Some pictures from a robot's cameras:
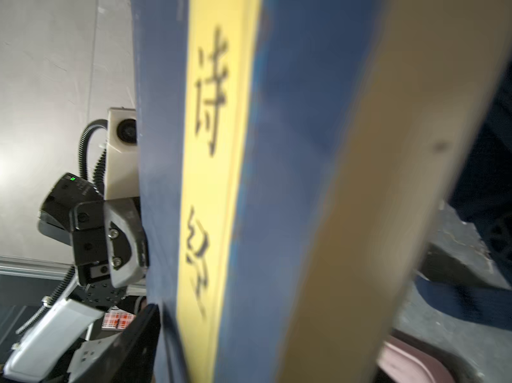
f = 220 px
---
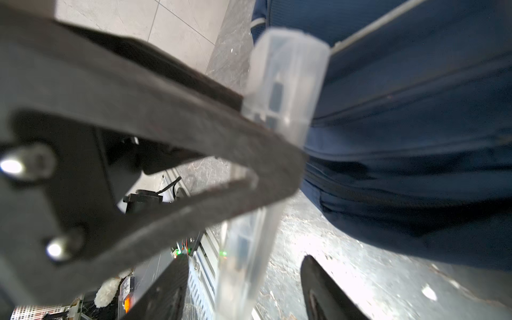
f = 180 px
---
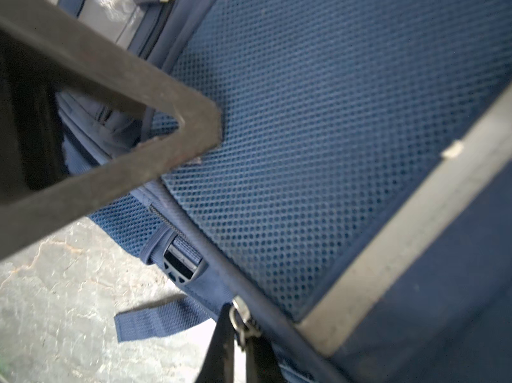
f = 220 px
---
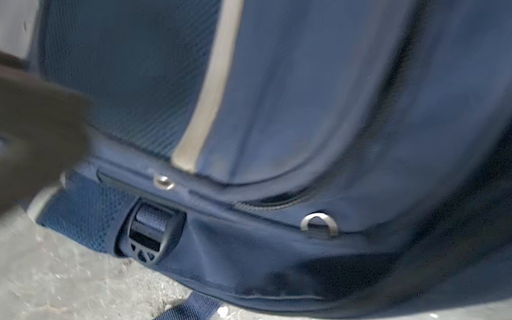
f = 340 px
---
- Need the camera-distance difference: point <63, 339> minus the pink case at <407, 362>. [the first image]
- 9.1 inches
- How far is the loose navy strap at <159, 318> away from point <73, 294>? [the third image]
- 5.1 inches
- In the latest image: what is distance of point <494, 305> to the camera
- 5.4 inches
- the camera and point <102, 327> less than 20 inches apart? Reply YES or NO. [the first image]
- YES
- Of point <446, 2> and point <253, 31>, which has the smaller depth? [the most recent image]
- point <446, 2>
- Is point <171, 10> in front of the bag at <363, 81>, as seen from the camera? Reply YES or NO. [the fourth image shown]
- NO
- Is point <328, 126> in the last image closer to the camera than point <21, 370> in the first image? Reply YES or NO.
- YES
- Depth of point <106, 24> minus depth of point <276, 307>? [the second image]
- 10.8 inches
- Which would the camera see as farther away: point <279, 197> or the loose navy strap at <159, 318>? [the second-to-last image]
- the loose navy strap at <159, 318>
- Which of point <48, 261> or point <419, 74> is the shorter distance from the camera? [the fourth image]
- point <419, 74>
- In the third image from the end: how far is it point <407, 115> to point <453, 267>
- 4.3 inches
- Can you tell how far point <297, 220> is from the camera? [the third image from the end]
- 8.9 inches
